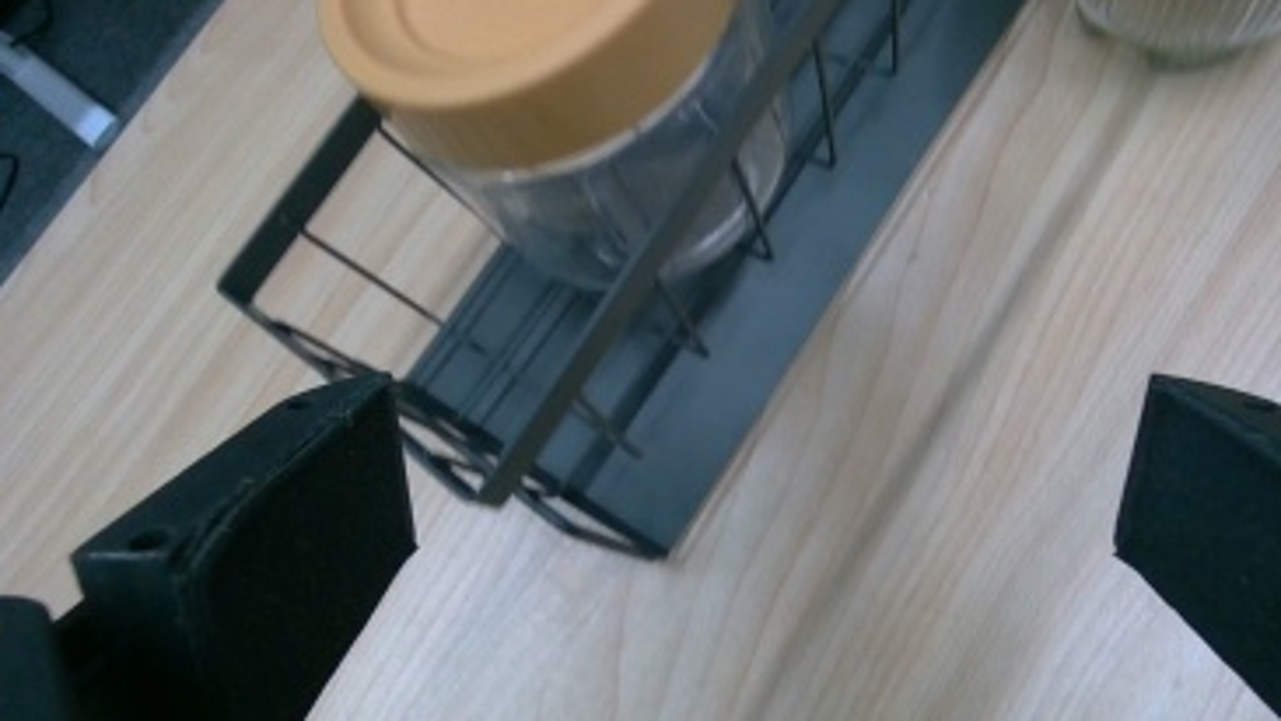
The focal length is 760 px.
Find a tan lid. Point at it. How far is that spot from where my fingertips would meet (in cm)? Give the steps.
Where the fingertips would meet: at (768, 412), depth ≈ 11.2 cm
Tan lid: at (512, 71), depth ≈ 11.9 cm
Forward = object depth - fingertip depth = 11.9 - 11.2 = 0.7 cm
Right of the fingertips ≈ -3.9 cm
Down from the fingertips ≈ -5.4 cm
Distance = √(forward² + right² + down²) = √(0.7² + (-3.9)² + (-5.4)²) = 6.7 cm
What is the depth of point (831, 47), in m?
0.256
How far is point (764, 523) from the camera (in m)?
0.222
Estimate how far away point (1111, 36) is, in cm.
23.8
